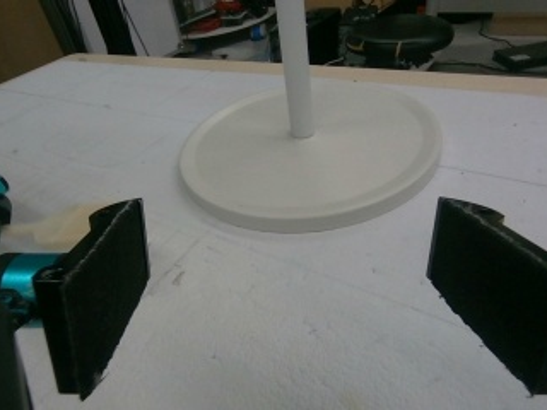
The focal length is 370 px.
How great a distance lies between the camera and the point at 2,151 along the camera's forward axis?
15.73 inches

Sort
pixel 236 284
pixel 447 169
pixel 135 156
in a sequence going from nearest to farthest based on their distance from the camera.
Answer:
1. pixel 236 284
2. pixel 447 169
3. pixel 135 156

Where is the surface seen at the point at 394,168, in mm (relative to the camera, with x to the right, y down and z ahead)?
(79, -24, 252)

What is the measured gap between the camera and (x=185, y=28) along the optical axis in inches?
108.97

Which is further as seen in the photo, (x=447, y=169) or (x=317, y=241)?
(x=447, y=169)

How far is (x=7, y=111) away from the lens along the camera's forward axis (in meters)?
0.50

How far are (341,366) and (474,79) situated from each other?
342 millimetres

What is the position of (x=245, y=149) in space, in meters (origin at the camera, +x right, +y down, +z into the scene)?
(-0.023, -0.045, 0.301)

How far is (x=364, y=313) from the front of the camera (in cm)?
18.4

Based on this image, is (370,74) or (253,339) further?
(370,74)

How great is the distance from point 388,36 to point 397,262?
42.23 inches

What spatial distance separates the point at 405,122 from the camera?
0.30 meters

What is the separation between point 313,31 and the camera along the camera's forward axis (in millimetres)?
1625

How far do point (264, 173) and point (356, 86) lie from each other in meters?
0.16

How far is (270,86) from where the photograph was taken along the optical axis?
0.43m

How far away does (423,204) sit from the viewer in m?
0.24

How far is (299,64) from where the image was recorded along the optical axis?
0.27 m

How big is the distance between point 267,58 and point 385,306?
247.8 cm

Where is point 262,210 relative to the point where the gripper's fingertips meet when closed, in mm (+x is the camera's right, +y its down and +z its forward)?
(-9, -3, 126)

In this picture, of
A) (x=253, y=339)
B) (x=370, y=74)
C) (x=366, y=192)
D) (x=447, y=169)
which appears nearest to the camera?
(x=253, y=339)

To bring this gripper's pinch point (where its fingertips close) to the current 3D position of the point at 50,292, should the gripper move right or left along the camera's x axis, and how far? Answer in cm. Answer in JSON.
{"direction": "left", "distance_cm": 4.0}

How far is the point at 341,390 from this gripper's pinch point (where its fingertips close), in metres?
0.09

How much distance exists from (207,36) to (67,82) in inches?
94.53

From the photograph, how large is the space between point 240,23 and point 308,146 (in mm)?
2794

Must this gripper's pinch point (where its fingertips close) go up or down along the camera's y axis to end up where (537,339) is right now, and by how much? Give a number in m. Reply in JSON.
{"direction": "down", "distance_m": 0.018}

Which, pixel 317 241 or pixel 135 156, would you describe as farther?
pixel 135 156

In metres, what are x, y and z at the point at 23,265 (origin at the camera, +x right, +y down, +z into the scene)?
(-0.051, 0.012, 0.072)
